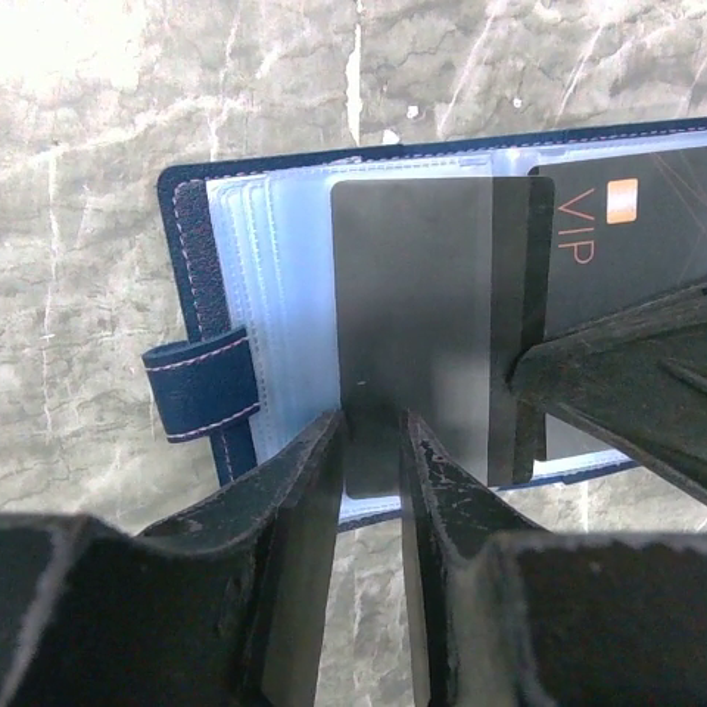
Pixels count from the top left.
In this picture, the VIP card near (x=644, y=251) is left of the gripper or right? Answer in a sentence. The lateral correction needed for the VIP card near (x=644, y=251) is to the right.
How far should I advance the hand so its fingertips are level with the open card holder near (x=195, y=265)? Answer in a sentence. To be level with the open card holder near (x=195, y=265), the gripper must still advance 2.0 cm.
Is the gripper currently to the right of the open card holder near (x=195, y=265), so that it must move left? yep
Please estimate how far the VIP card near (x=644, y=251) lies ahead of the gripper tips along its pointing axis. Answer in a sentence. Projected onto the approach axis, the distance from the fingertips to the VIP card near (x=644, y=251) comes to 4.4 cm.
